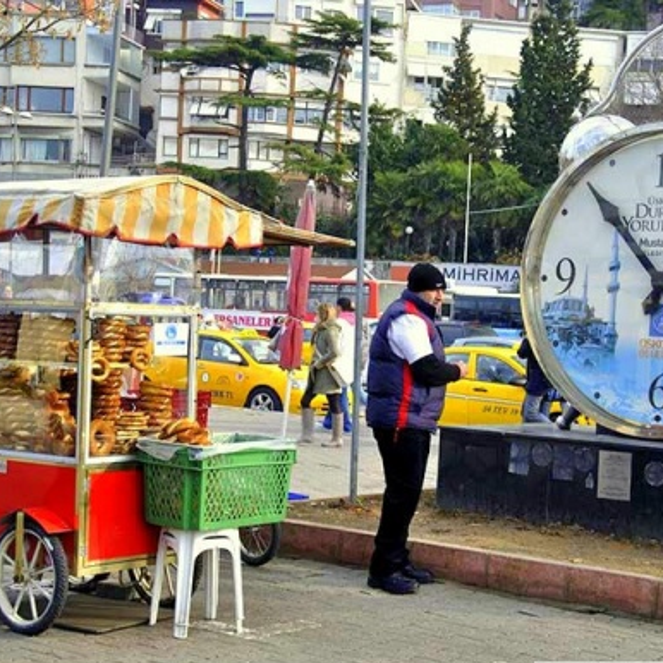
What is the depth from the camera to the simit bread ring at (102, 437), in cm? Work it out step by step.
Edge pixels: (102, 419), (102, 456)
Actual span across the view: about 19.7 cm
Span in the image = 456 - 419 = 37 px
Focal length: about 1430 px
Distance = focal length * actual span / span in the image = 1430 * 19.7 / 37 = 761.4 cm
